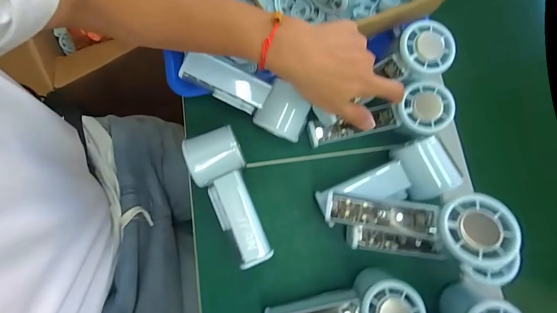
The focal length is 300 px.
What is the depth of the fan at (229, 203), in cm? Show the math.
Edge pixels: (205, 133), (252, 267)
Actual span: about 16.2 cm
Span in pixels = sqrt((252 - 205)^2 + (267 - 133)^2) = 142 px
Depth = focal length * actual span / span in pixels = 300 * 16.2 / 142 = 34.2 cm
